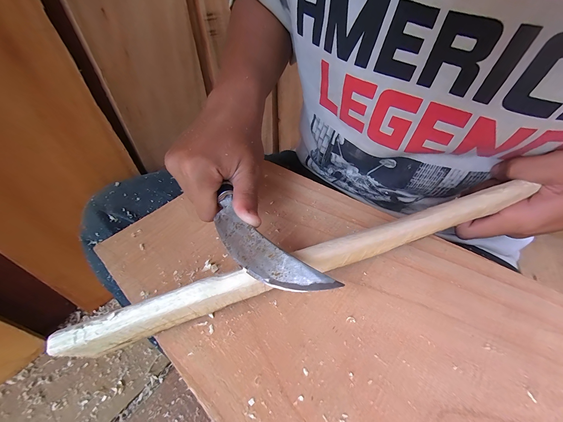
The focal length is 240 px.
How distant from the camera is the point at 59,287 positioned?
335mm

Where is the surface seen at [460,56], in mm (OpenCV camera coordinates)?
(123, -106, 168)

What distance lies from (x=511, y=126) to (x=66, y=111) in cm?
39.3

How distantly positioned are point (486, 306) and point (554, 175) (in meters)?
0.114

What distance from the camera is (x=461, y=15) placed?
0.155 meters

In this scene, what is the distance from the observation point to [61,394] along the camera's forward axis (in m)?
0.322

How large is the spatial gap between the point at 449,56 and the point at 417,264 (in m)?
0.153

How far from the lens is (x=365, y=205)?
9.63 inches

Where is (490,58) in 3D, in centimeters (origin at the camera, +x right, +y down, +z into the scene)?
(13.6, -9.9, 15.9)

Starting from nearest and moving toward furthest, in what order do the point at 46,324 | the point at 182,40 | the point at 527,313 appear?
the point at 527,313
the point at 182,40
the point at 46,324

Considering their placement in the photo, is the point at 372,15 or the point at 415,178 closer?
the point at 372,15

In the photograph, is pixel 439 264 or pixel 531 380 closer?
pixel 531 380

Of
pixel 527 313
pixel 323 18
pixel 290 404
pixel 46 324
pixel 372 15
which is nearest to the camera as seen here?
pixel 290 404

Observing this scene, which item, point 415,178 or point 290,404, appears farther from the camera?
point 415,178

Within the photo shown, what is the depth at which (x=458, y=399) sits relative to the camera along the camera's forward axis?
134 millimetres

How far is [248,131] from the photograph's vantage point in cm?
21.0

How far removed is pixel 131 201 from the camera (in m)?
0.279

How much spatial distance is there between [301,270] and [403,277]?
10.0cm

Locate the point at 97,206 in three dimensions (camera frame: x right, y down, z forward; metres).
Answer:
(-0.201, -0.005, 0.267)

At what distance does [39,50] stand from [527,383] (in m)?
0.430

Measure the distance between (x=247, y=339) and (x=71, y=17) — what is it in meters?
0.336

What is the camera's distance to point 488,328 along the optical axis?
0.520ft

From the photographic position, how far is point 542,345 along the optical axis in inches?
5.87
